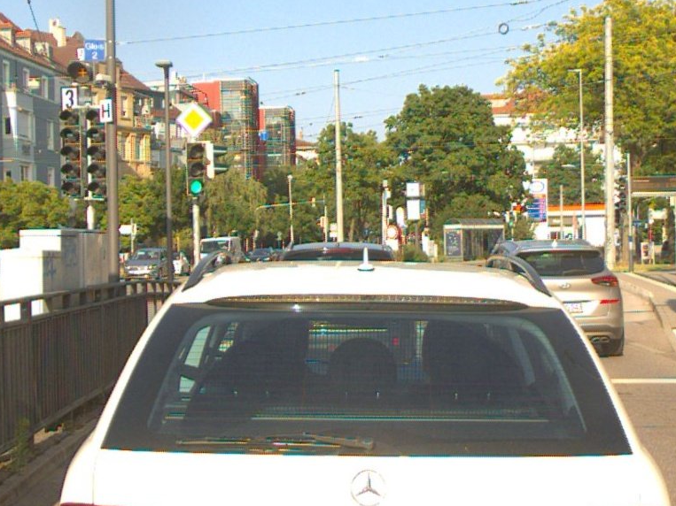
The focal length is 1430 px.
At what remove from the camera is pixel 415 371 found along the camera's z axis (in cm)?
379

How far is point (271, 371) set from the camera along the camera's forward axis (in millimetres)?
3652

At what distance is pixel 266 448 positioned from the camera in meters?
3.52

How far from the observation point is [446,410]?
3.61 m

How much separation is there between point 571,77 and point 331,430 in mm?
65730

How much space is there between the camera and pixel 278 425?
3.56 meters

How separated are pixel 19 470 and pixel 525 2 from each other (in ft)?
76.0

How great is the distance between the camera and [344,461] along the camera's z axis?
3.49 metres

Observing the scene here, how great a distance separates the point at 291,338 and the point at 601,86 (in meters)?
68.8

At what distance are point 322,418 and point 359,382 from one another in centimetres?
29

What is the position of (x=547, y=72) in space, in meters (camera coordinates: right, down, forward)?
(10.15, -8.36, 69.16)

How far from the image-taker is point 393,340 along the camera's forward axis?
3.71m

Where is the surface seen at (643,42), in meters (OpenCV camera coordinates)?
(14.76, -9.65, 68.63)

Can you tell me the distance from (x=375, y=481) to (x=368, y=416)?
19 cm

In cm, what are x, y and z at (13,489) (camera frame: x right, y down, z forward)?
(-178, 124, 792)

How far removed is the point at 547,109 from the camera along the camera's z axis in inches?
2712

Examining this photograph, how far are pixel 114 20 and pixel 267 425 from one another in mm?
10833

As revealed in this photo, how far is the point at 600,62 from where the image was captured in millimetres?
66619
